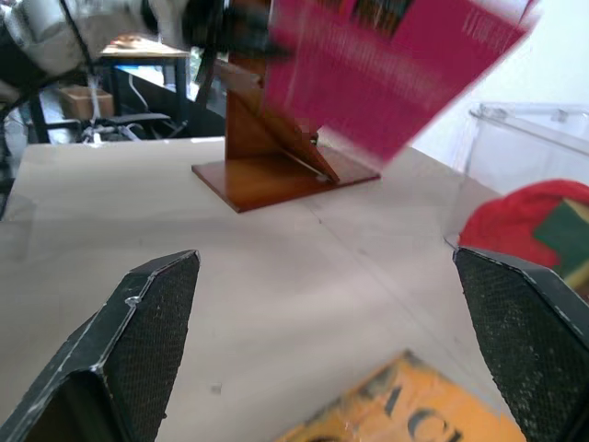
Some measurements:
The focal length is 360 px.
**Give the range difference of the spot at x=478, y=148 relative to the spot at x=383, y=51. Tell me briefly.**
Looks like 148 mm.

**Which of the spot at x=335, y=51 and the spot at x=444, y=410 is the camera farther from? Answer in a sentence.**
The spot at x=335, y=51 is further away.

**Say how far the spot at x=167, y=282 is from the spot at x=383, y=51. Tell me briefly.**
~281 mm

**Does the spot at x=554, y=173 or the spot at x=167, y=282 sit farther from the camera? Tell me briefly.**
The spot at x=554, y=173, I'd say.

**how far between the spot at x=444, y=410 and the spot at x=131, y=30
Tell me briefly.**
Somewhere around 429 mm.

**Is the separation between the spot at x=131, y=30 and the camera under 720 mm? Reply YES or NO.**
YES.

